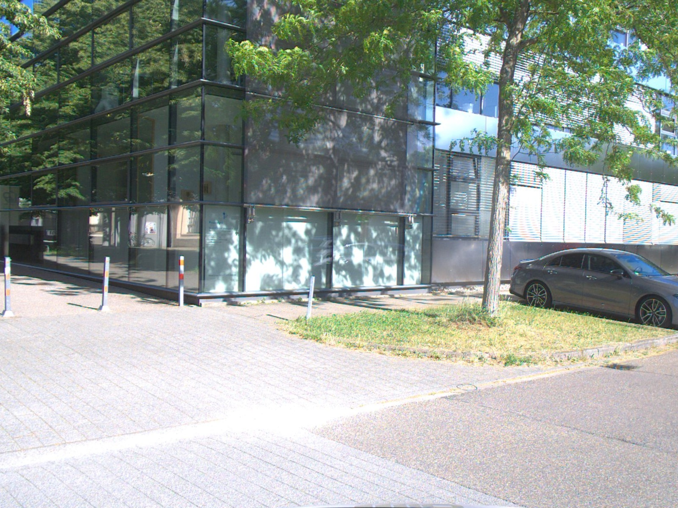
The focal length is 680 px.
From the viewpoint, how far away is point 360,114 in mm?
15125

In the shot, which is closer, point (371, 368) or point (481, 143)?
point (371, 368)

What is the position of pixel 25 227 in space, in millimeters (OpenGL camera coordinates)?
(-11320, 916, -25303)

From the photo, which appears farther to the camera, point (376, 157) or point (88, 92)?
point (88, 92)

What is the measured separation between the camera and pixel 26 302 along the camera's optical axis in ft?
43.5

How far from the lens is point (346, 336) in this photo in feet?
33.6

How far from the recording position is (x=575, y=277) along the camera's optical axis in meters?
14.6

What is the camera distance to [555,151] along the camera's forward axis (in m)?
11.2

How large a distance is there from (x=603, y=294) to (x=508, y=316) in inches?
140

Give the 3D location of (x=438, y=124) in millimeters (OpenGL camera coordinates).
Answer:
(2459, 3065, -16836)

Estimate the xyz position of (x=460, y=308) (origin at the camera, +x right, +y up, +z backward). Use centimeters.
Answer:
(240, -103, -1340)

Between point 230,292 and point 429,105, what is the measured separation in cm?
794

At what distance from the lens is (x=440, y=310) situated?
13111 mm

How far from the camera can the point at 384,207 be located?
51.6 ft

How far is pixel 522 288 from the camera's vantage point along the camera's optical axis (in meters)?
15.8

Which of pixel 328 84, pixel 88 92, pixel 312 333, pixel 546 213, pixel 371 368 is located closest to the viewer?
pixel 371 368

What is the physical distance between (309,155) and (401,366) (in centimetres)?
667

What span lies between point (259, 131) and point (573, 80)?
6.05 metres

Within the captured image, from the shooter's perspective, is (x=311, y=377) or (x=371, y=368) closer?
(x=311, y=377)

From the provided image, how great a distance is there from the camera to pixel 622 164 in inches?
561

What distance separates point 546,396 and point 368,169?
8.82 meters

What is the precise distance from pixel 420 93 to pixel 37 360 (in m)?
10.9

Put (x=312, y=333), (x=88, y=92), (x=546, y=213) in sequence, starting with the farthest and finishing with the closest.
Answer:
(x=88, y=92) → (x=546, y=213) → (x=312, y=333)
